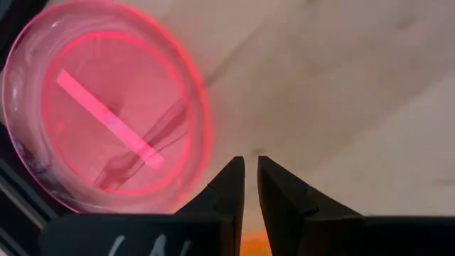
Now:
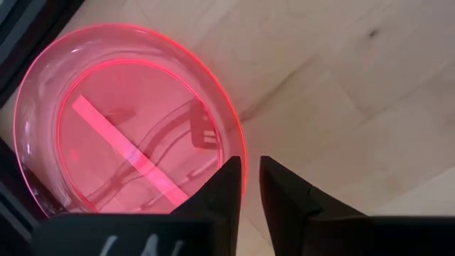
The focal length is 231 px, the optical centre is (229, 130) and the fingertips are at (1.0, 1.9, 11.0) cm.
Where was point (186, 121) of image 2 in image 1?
[159, 89]
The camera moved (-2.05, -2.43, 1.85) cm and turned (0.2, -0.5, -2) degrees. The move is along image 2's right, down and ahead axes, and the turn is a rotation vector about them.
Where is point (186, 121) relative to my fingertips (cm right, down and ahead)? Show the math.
Match in image 1: (159, 89)
Lens distortion: small
With the camera's turn undone = (159, 89) rotated by (-0.2, 0.5, 2) degrees = (163, 88)
Parallax in y = 88 - 121 = -33 px
Pixels from centre = 88 - 130 = -42 px
Depth = (focal length · move down - pixels from centre · move ahead) / parallax = (231 · (-2.43) - (-42) · 1.85) / (-33) = (-561.33 - (-77.7)) / (-33) = -483.63 / (-33) = 14.7 cm
Right of the camera = (x - centre x) · depth / focal length = (186 - 229) · 14.7 / 231 = -2.7 cm
Down from the camera = (y - centre y) · depth / focal length = (121 - 130) · 14.7 / 231 = -0.6 cm
Offset = (right, down, depth) - fingertips = (-2.7, -0.6, 14.7) - (1.0, 1.9, 11.0) = (-3.7, -2.5, 3.7) cm
Between the fingers? no
